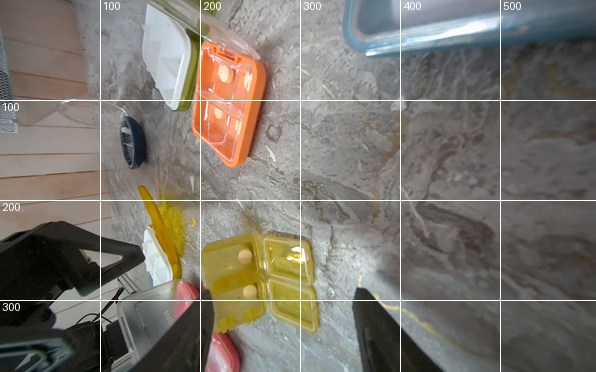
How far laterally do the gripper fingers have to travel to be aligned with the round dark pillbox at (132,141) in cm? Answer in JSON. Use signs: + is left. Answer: {"left_cm": 22.2}
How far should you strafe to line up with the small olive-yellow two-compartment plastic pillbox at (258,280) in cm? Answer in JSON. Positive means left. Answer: {"left_cm": 2.2}
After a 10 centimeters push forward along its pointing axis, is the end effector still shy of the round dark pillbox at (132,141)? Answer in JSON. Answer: {"estimate": true}
